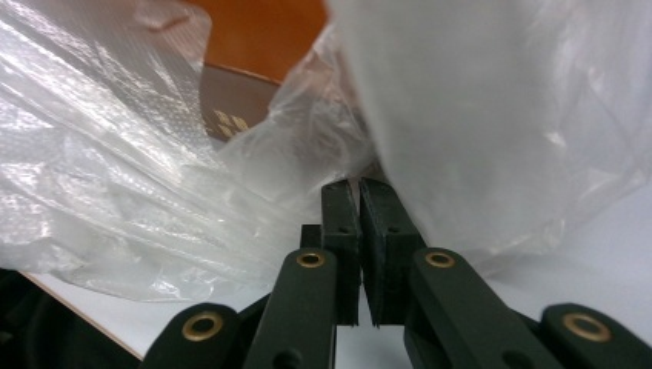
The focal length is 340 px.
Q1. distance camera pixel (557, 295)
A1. 14.1 cm

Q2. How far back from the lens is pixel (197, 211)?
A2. 13.4 cm

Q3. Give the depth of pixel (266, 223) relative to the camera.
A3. 13.0 cm

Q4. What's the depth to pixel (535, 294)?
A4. 13.5 cm

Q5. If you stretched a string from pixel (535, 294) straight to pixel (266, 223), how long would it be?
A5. 11.2 cm

